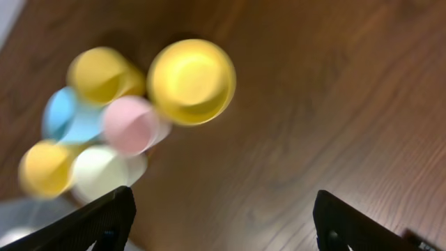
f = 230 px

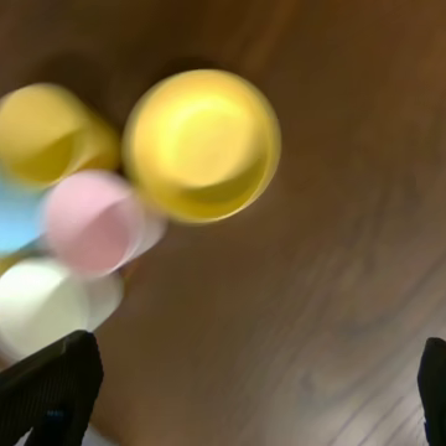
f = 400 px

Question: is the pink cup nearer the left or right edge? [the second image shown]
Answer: Left

